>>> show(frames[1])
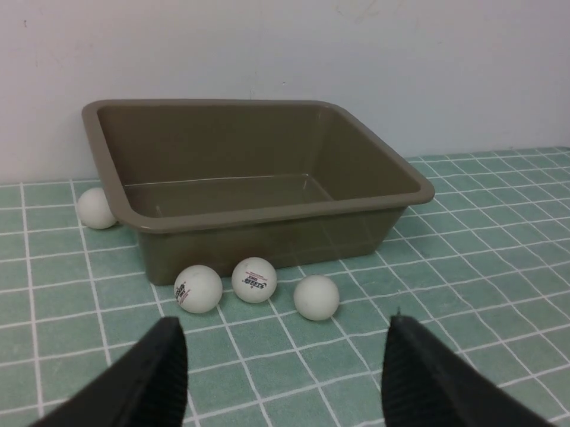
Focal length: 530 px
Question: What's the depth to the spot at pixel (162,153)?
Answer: 592 millimetres

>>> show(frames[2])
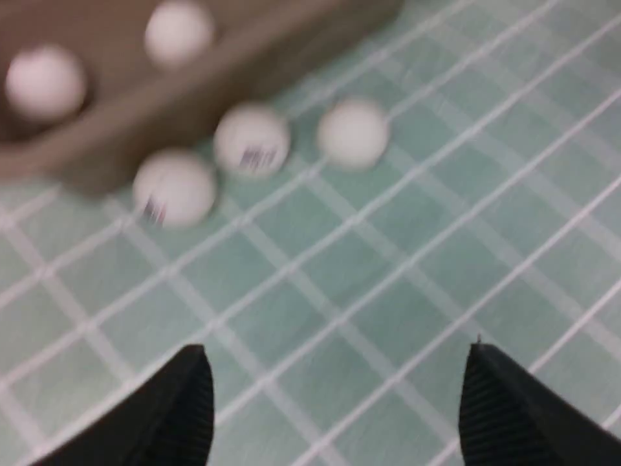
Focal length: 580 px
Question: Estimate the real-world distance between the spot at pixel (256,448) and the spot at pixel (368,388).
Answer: 56 millimetres

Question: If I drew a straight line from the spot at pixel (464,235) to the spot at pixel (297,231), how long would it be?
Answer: 83 millimetres

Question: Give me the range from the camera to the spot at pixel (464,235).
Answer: 288 millimetres

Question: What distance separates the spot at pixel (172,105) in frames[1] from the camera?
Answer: 573 millimetres

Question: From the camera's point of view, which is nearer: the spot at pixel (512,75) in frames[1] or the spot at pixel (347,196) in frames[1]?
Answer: The spot at pixel (347,196) in frames[1]

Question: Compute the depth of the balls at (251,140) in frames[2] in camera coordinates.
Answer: 290 millimetres

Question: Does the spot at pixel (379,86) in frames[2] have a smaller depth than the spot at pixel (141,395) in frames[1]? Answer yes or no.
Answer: No

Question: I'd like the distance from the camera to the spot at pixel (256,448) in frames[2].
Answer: 255 millimetres

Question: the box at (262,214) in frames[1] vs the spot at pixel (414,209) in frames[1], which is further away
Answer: The spot at pixel (414,209) in frames[1]

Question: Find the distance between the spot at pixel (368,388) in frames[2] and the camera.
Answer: 263 millimetres

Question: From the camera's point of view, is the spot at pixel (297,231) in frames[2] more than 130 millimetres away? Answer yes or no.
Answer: Yes

